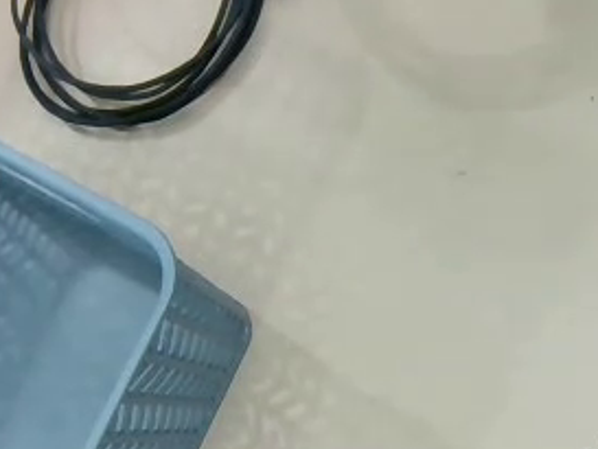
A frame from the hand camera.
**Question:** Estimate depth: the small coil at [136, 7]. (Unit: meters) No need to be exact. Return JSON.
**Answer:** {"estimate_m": 0.48}

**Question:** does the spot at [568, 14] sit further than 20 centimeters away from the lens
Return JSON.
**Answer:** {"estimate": true}

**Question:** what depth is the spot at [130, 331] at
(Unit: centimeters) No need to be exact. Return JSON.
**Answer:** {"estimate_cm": 44}

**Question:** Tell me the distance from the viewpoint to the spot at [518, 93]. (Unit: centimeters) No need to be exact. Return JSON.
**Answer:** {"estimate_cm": 41}

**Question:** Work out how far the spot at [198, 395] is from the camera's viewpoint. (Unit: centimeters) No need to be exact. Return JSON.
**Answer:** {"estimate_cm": 38}

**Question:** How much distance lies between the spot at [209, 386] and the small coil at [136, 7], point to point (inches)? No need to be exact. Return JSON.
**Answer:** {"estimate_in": 9}

